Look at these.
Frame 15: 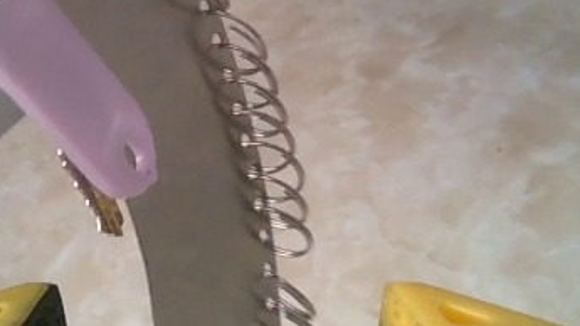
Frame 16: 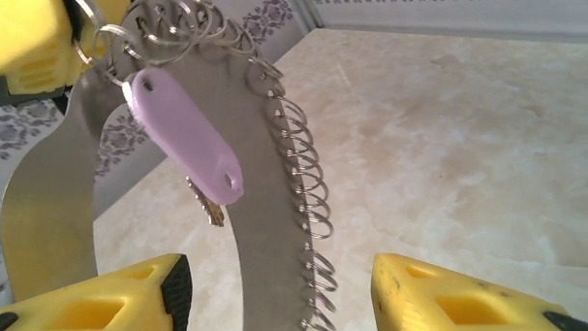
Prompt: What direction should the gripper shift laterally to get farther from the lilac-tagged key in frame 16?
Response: Right

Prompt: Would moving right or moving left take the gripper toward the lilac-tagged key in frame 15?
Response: Left

